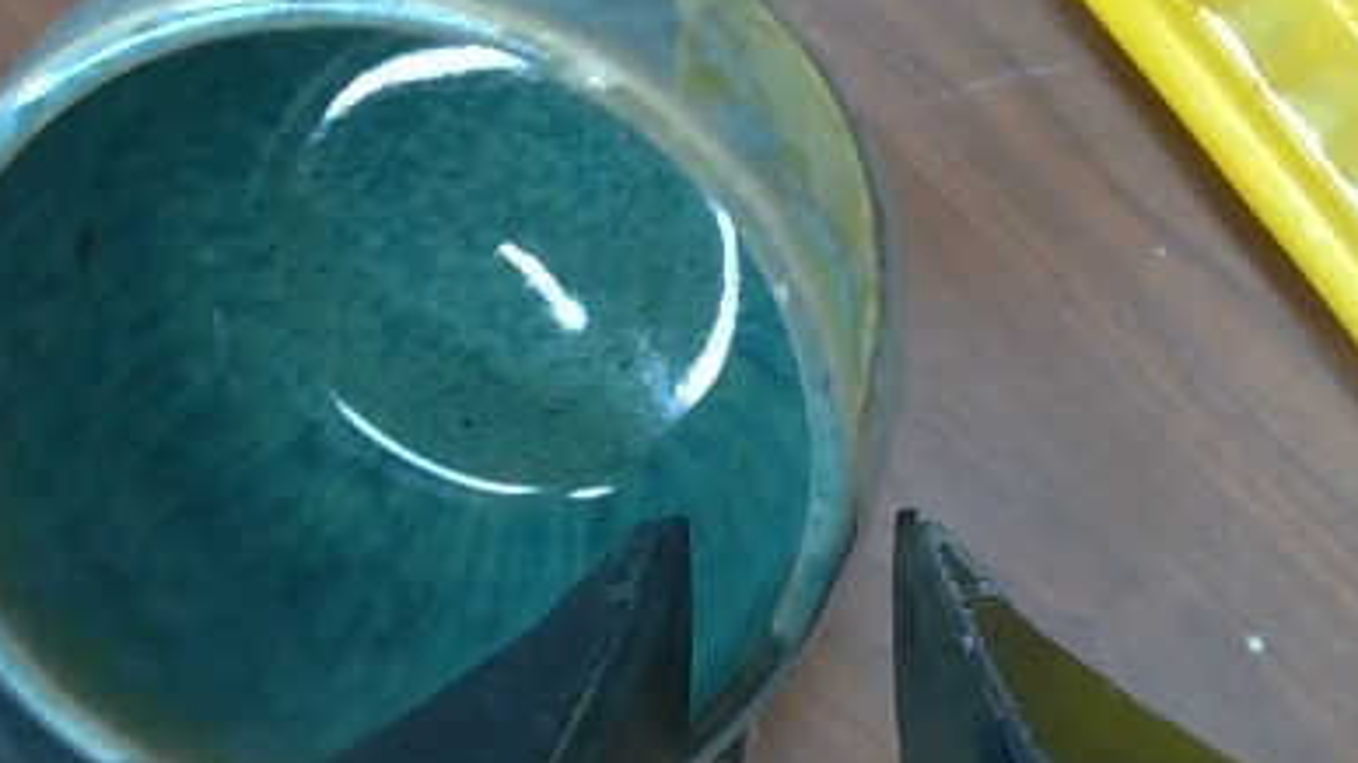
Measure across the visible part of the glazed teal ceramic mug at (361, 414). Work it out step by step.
Actual size ≈ 10.3 cm
Opposite edges: (53, 729), (761, 7)
Size in pixels = √((761 - 53)² + (729 - 7)²) = 1011 px
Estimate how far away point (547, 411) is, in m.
0.192
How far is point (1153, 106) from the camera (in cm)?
34.6
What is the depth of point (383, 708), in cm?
16.3
